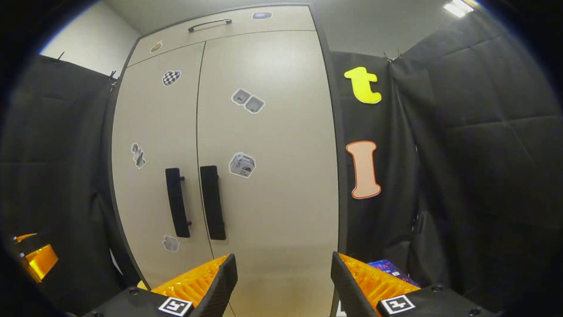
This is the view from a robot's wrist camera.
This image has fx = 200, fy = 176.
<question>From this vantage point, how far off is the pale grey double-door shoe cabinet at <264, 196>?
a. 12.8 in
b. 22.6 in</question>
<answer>a. 12.8 in</answer>
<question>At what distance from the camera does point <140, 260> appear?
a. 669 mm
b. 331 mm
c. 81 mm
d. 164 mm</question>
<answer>b. 331 mm</answer>
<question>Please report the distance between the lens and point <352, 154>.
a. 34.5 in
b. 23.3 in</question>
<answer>a. 34.5 in</answer>
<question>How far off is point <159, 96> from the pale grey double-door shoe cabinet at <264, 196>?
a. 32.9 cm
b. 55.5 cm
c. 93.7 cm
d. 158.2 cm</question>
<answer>a. 32.9 cm</answer>
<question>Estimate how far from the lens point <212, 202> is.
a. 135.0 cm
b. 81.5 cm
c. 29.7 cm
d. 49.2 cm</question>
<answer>c. 29.7 cm</answer>
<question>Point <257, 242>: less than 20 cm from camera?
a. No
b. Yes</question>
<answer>a. No</answer>
